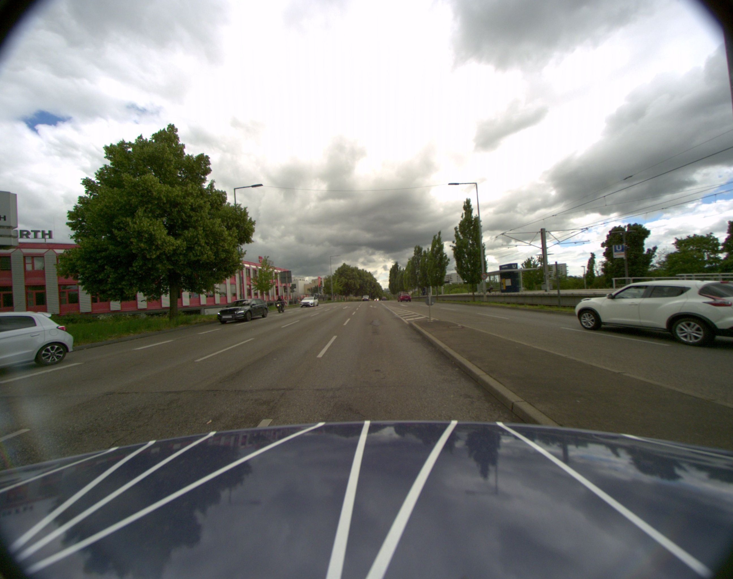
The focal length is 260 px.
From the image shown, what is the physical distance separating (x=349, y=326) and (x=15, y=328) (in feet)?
33.7

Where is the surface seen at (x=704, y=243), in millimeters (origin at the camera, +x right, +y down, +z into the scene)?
(70011, -10220, 53521)

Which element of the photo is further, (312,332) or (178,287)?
(178,287)

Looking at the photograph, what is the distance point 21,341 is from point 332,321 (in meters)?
10.7

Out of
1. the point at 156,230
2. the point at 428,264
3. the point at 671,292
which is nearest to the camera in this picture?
the point at 671,292

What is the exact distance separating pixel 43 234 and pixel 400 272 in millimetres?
60972

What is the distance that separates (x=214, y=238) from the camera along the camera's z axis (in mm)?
14997

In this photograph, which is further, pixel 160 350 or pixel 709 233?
pixel 709 233

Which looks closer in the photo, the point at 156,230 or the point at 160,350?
the point at 160,350

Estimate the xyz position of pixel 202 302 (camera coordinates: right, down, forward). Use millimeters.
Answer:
(-22135, 1331, 34354)

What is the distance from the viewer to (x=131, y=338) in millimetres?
11325

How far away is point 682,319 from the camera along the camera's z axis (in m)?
6.10

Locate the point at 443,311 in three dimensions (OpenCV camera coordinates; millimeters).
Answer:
(5573, 1373, 18875)

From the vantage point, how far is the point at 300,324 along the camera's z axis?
46.5ft

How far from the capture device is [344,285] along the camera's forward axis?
2951 inches

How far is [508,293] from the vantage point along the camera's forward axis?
95.0 feet

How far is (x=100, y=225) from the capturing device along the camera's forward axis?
13.0 metres

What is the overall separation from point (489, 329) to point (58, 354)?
13462 mm

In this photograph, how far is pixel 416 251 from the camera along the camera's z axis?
4857 cm

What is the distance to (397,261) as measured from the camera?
76.0m

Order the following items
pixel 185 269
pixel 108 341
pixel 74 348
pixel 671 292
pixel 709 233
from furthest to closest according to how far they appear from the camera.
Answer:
pixel 709 233 → pixel 185 269 → pixel 108 341 → pixel 74 348 → pixel 671 292

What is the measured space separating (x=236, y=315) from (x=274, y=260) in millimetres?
42723

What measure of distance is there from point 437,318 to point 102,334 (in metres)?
15.3
